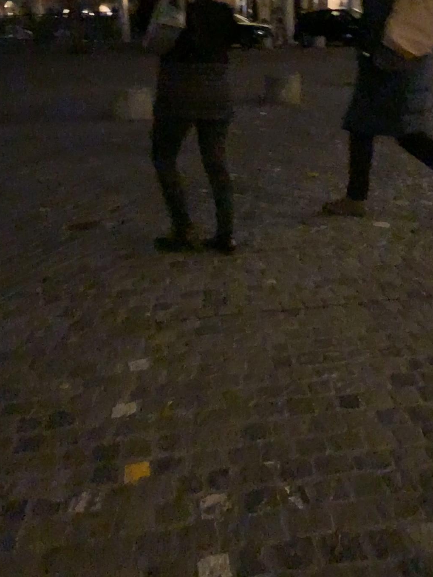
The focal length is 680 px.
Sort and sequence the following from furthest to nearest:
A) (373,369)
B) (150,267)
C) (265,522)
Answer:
1. (150,267)
2. (373,369)
3. (265,522)

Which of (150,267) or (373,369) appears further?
(150,267)

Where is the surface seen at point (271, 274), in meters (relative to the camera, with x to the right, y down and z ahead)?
(0.27, -0.07, 3.30)

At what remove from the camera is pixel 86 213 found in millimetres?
4574

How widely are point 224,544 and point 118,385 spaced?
0.87 m

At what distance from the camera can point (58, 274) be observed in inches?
139

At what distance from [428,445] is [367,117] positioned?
226cm

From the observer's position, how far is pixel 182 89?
3222 mm

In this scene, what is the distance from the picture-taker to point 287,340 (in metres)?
2.64

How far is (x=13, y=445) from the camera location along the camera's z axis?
7.07 ft

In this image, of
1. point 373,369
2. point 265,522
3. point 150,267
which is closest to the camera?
point 265,522

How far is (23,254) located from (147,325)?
4.36 feet

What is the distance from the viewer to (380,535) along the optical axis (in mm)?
1668

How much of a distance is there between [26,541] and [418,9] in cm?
297

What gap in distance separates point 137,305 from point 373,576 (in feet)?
5.76

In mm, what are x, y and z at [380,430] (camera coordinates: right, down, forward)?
(493, 426, 2055)

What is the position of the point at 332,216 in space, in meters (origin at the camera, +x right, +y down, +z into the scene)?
(0.70, -0.44, 4.08)

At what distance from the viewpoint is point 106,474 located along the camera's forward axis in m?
1.98

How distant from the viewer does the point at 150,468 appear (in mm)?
1986

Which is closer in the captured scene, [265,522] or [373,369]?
[265,522]

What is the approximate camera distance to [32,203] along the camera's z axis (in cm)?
495

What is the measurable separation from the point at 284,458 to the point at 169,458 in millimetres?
336
